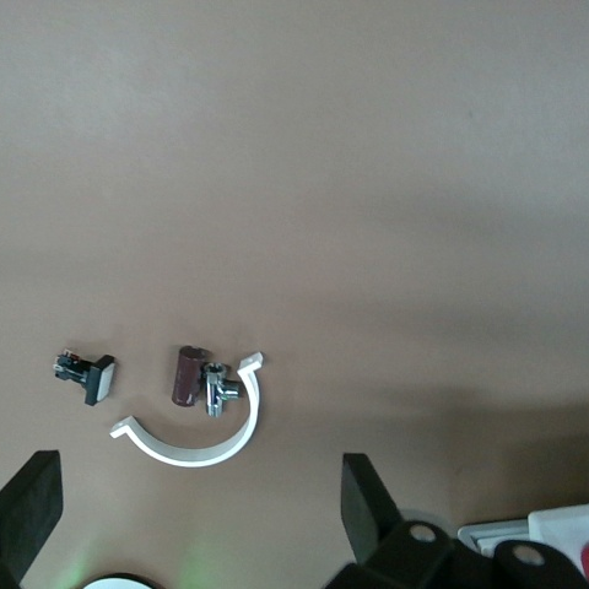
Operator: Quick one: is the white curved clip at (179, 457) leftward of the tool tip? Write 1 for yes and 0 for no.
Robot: 1
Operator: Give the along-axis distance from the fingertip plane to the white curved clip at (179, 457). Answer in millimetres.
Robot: Close to 383 millimetres.
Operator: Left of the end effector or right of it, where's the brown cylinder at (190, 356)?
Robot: Confirmed: left.
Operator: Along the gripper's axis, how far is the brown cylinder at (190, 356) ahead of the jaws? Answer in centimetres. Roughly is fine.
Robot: Looks like 34 centimetres.
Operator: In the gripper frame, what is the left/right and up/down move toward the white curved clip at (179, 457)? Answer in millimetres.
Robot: You'd move 51 millimetres to the left and 157 millimetres down.
